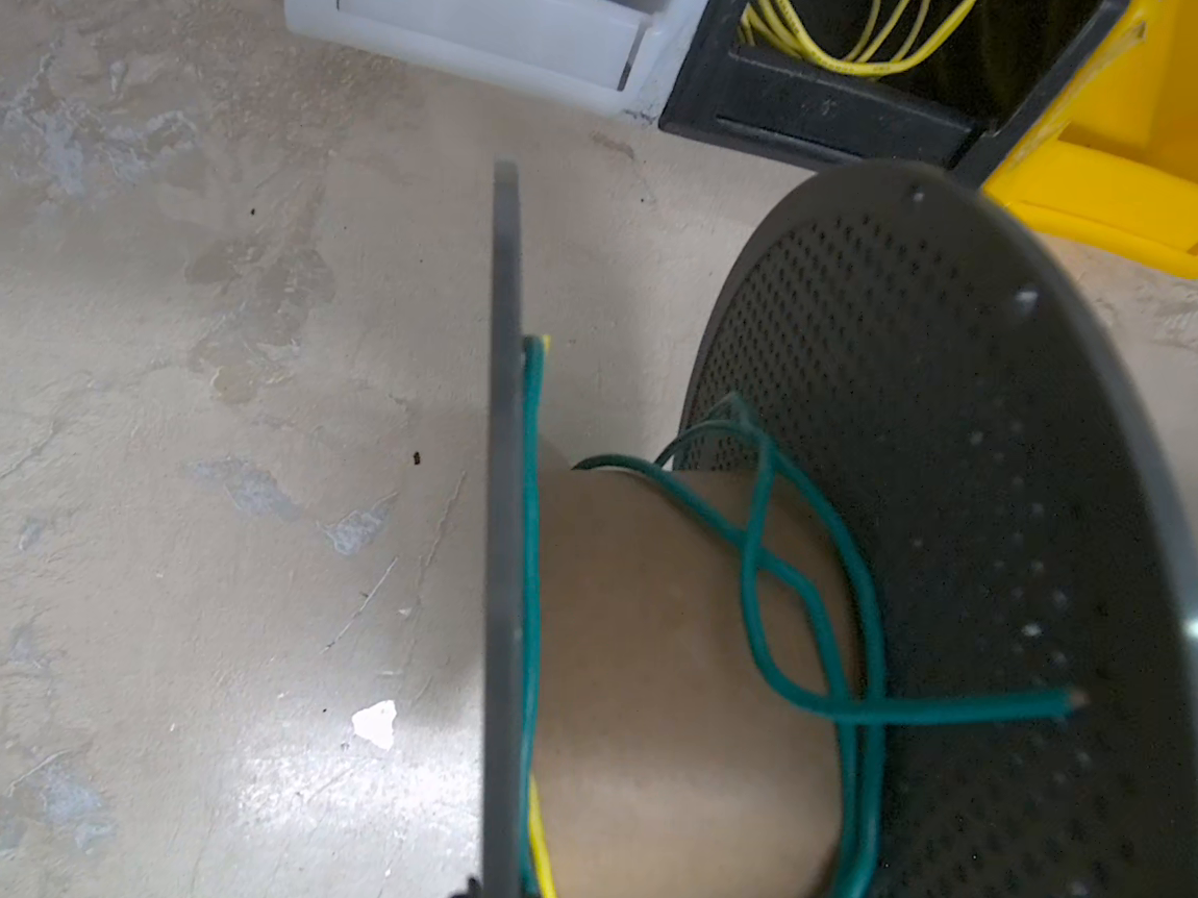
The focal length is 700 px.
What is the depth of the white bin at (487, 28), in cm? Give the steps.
Physical size ≈ 12.2 cm
Endpoints: (290, 28), (695, 28)
Size in pixels = 695 − 290 = 405 px
Depth = focal length × physical size / size in pixels = 700 × 12.2 / 405 = 21.1 cm
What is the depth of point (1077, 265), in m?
0.305
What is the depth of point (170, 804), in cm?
25.7
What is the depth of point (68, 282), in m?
0.232
